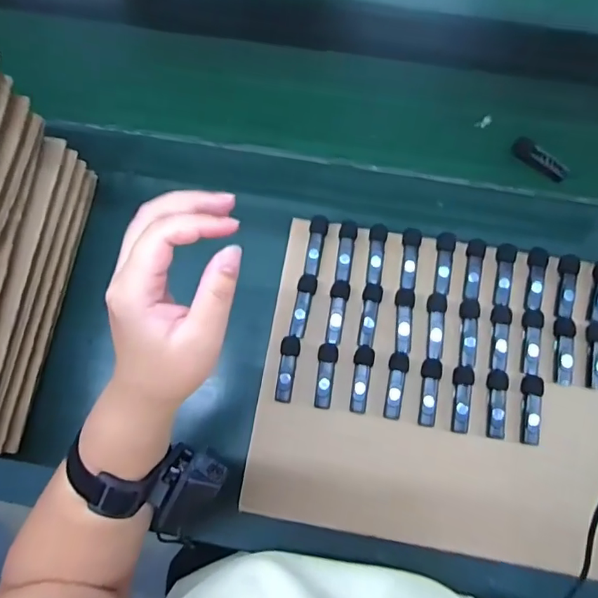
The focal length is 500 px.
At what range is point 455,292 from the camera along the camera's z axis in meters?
0.507

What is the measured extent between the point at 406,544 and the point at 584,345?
258 mm

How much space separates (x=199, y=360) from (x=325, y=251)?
266 millimetres

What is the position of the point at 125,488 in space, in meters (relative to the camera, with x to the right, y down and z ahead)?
(-0.114, 0.125, 0.329)

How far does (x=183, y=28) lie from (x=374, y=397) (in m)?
0.687

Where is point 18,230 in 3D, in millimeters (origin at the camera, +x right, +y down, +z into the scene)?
(-256, -62, 456)

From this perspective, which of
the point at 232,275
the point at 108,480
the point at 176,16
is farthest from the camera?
the point at 176,16

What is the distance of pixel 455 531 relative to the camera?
0.472 m

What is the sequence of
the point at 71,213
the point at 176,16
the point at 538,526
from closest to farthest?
1. the point at 538,526
2. the point at 71,213
3. the point at 176,16

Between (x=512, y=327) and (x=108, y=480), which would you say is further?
(x=512, y=327)

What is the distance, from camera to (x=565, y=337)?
49.0 centimetres

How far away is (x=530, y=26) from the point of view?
71.3cm

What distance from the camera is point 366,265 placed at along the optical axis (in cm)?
51.7

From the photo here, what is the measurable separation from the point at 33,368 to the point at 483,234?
0.473m

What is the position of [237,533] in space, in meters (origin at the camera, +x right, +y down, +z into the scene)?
(-0.057, 0.218, 0.465)

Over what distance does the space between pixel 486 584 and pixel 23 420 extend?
1.506 ft

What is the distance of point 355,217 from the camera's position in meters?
0.534

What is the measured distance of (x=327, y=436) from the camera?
48.3 cm

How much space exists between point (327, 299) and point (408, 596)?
275mm

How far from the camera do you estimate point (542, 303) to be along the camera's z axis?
0.503m

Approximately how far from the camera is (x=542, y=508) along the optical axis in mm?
456

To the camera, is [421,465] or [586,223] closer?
[421,465]

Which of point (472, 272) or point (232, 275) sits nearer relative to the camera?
point (232, 275)
